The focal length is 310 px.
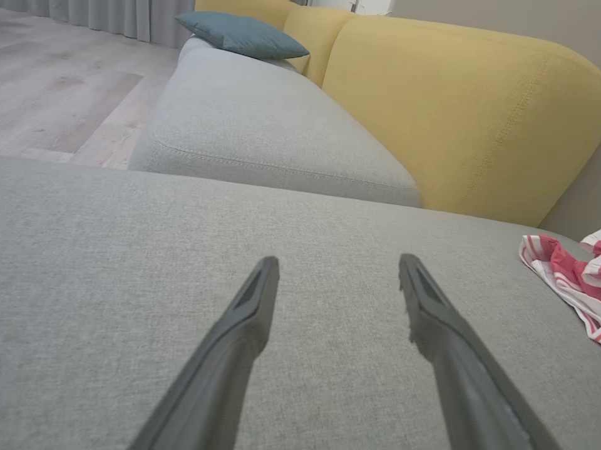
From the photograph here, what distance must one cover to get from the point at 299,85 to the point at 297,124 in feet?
1.747

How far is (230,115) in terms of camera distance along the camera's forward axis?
59.6cm

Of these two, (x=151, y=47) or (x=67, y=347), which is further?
(x=151, y=47)

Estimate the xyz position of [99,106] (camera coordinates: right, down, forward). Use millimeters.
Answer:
(-870, -517, 1430)

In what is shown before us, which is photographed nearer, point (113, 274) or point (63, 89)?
point (113, 274)

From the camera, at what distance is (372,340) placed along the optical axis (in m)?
0.198

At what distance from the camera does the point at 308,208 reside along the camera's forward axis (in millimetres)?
348

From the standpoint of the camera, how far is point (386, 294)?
0.241m

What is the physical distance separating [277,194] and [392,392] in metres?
0.264

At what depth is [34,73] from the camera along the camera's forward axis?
62.63 inches

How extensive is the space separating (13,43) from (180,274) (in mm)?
2597

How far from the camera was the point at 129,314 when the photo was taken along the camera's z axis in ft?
0.594

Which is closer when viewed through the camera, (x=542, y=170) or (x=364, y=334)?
(x=364, y=334)

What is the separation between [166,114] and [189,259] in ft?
1.458

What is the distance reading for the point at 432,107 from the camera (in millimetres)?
706

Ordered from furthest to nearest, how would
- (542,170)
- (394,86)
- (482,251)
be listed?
(394,86) > (542,170) > (482,251)

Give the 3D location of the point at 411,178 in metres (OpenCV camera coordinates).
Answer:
(0.253, -0.107, 0.677)

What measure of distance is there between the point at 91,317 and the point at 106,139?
1.214 meters

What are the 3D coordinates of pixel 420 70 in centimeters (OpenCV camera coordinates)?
(30.9, -40.2, 77.0)

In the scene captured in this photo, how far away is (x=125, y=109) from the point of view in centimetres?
147.8

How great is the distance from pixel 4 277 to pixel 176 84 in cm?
70.2

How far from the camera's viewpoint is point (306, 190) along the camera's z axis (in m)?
0.554

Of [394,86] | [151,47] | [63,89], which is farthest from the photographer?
[151,47]
